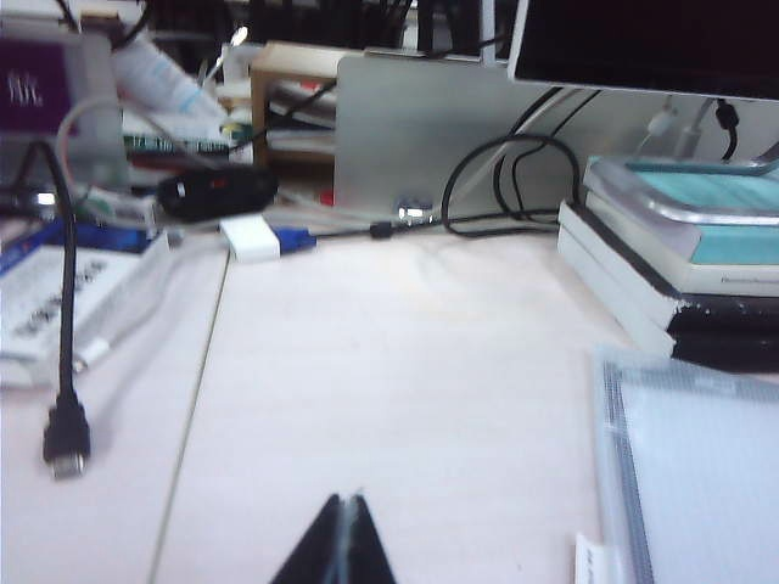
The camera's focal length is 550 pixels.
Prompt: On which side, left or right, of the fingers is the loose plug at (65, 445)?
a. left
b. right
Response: a. left

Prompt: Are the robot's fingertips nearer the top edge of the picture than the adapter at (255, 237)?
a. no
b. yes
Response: a. no

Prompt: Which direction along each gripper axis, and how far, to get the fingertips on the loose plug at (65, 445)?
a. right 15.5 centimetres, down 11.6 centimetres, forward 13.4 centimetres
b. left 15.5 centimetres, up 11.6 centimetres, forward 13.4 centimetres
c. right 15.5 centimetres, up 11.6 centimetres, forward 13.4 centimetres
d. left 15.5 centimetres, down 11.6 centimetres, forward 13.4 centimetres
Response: d. left 15.5 centimetres, down 11.6 centimetres, forward 13.4 centimetres

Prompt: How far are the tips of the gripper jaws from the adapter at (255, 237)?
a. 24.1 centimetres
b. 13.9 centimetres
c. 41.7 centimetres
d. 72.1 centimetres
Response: c. 41.7 centimetres

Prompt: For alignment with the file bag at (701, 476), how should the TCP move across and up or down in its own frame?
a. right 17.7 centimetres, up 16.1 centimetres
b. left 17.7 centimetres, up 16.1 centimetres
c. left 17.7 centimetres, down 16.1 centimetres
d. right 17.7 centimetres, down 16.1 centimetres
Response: d. right 17.7 centimetres, down 16.1 centimetres

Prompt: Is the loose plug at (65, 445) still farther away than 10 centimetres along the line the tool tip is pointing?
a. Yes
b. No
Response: a. Yes

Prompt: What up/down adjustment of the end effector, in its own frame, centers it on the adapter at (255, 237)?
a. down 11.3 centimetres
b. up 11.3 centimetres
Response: a. down 11.3 centimetres

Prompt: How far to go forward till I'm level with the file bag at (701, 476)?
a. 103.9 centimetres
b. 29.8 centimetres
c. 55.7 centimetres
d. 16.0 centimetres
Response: d. 16.0 centimetres

